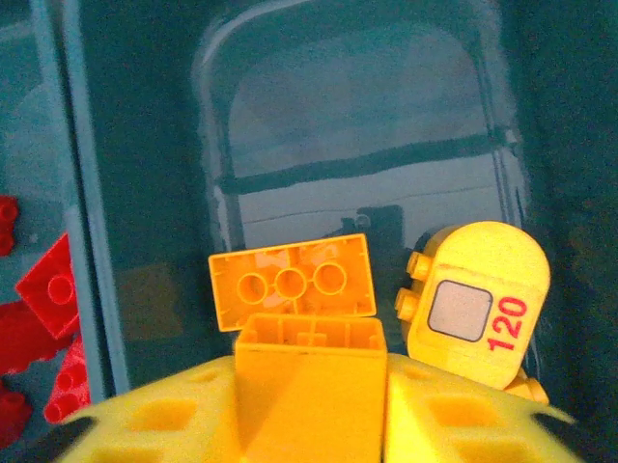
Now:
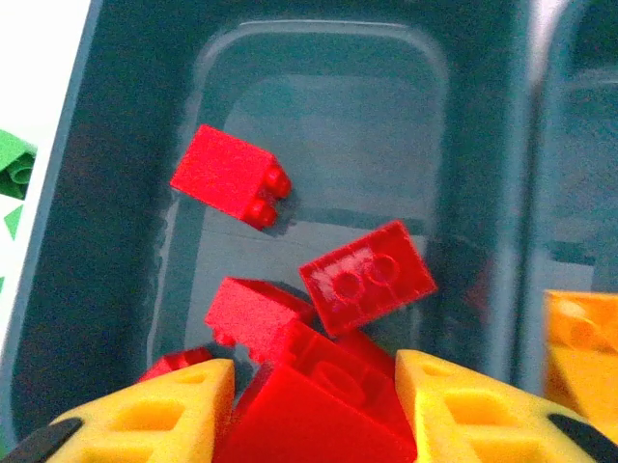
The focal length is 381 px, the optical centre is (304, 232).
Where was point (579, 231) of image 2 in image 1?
[268, 172]
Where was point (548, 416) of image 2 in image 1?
on the gripper
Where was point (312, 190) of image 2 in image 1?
[38, 206]
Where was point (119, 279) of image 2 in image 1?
out of view
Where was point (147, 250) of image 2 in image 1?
out of view
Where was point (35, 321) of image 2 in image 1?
out of view
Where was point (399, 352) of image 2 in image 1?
on the gripper
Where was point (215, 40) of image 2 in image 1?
out of view
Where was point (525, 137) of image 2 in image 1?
[64, 130]
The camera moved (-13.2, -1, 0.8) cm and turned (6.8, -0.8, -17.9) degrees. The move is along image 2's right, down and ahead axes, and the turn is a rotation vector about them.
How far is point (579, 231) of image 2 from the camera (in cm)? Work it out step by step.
In image 1: (268, 172)
Lens distortion: small
Corrected for the turn = (268, 172) rotated by (-6.8, 0.8, 17.9) degrees = (287, 210)
Disparity in x = 287 − 579 = -292 px
Pixels from centre = 287 − 304 = -17 px
Depth = (focal length × move right − pixels from centre × move ahead) ÷ disparity = (381 × (-13.2) − (-17) × 0.8) ÷ (-292) = (-5029.2 − (-13.6)) ÷ (-292) = -5015.6 ÷ (-292) = 17.2 cm
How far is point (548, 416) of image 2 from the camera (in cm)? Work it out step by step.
In image 1: it moves with the camera, so can't triangulate
Depth by eye ≈ 6.2 cm
